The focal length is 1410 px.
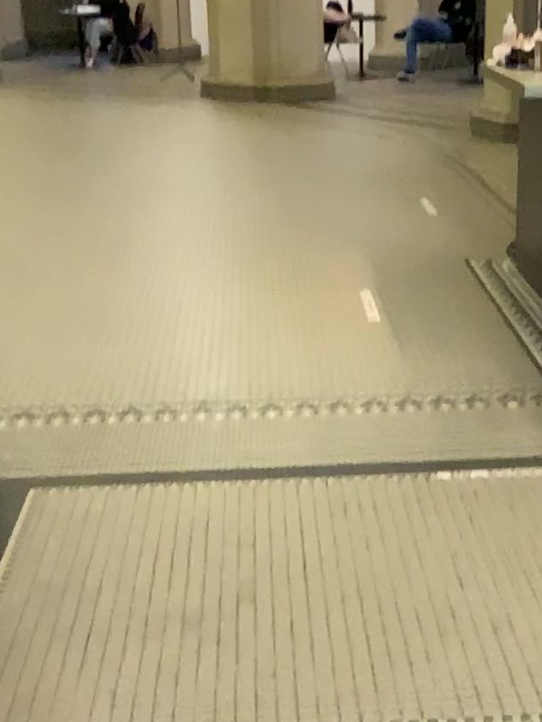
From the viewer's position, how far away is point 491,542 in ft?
12.4

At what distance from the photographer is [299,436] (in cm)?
463

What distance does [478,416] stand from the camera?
471cm

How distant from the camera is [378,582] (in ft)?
11.7

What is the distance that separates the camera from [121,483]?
4300mm

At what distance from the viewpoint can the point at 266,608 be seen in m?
3.45

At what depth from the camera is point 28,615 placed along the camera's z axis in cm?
347
